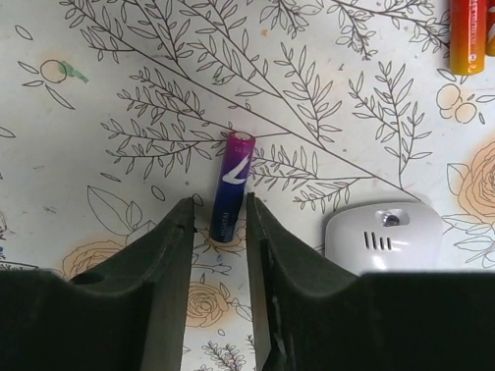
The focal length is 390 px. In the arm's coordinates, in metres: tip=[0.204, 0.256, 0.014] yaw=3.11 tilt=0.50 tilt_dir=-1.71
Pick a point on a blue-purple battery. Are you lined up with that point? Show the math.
Blue-purple battery: at (239, 147)
Going straight down, the gripper lands at: (219, 205)
Gap right in the picture ≈ 0.006 m
Gap up in the picture ≈ 0.025 m
Picture right, in the arm's axes = (cos(yaw), sin(yaw)) = (cos(3.11), sin(3.11)) = (-1.000, 0.032)
Picture up, in the arm's axes = (-sin(yaw), cos(yaw)) = (-0.032, -1.000)
Move = gap right × picture right + gap up × picture up = 0.006 × (-1.000, 0.032) + 0.025 × (-0.032, -1.000) = (-0.007, -0.025) m
New position = tip + move = (0.204, 0.256) + (-0.007, -0.025) = (0.197, 0.231) m
Distance to move = √((-0.007)² + (-0.025)²) = 0.026 m
Lined up (within 0.02 m)? 0.026 ≥ 0.02, so no
